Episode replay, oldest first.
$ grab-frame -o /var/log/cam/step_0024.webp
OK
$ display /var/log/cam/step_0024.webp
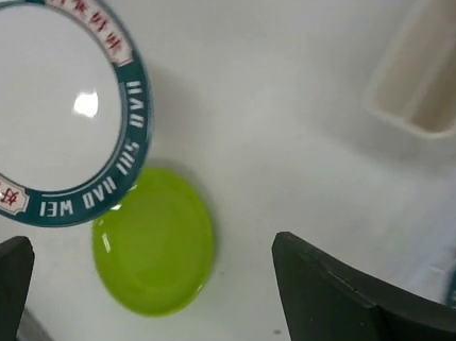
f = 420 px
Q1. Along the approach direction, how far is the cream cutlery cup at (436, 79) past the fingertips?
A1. 175 millimetres.

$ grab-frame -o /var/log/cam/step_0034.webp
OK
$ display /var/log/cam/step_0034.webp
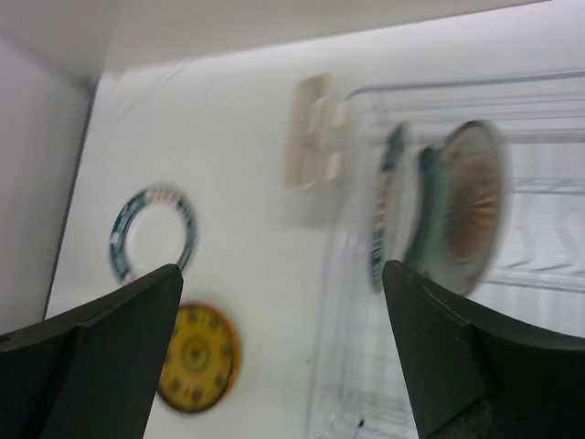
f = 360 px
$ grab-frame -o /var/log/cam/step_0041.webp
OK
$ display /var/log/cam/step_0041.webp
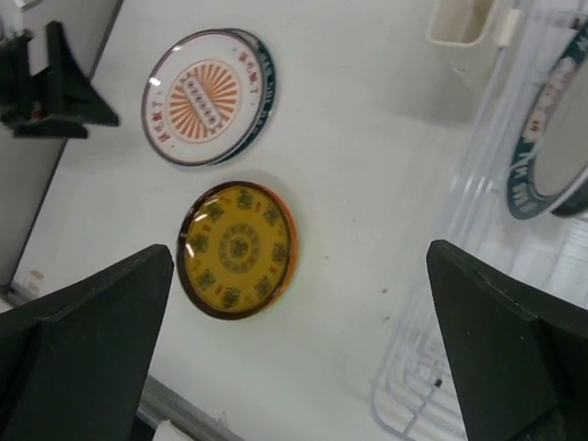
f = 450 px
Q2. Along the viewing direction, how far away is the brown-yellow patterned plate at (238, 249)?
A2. 498 millimetres.

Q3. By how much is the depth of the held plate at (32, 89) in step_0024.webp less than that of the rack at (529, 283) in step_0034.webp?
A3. 92 millimetres.

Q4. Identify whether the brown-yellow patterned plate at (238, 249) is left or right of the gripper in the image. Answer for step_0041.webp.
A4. Left.

